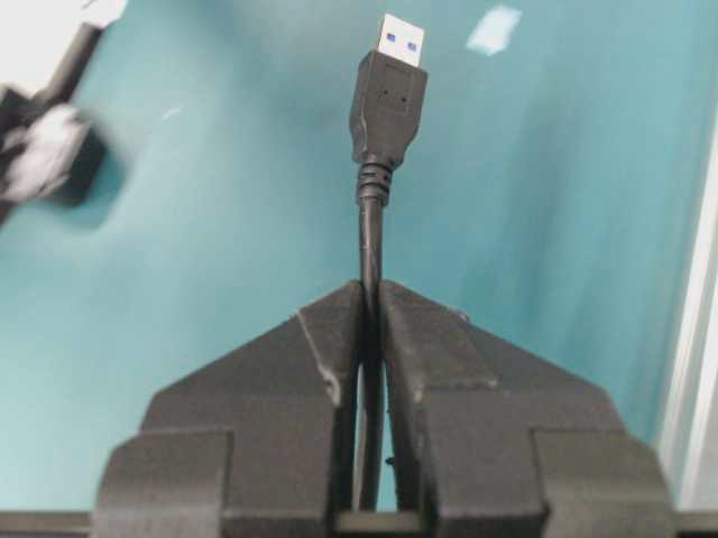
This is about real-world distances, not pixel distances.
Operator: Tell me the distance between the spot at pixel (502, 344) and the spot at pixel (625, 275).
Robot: approximately 14.1 cm
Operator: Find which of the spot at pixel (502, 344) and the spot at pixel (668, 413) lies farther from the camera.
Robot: the spot at pixel (668, 413)
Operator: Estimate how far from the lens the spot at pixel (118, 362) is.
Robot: approximately 23.7 cm
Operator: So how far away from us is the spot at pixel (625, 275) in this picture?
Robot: approximately 23.7 cm
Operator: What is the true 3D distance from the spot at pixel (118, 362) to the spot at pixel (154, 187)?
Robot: approximately 6.2 cm
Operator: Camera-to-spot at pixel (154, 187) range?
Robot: approximately 25.4 cm
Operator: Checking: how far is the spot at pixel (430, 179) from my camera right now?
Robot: approximately 24.9 cm
